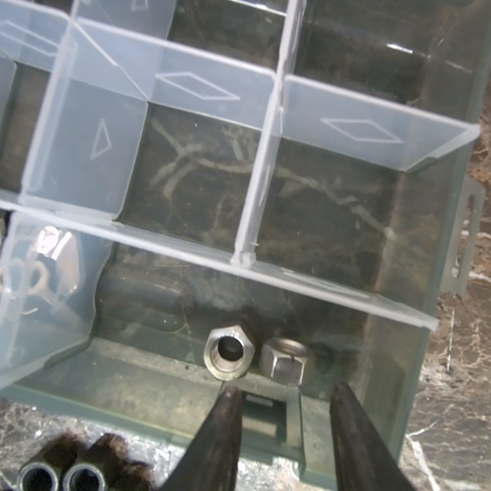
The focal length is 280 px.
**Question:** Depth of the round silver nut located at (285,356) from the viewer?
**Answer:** 0.125 meters

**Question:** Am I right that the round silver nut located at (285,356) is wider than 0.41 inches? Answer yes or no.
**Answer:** yes

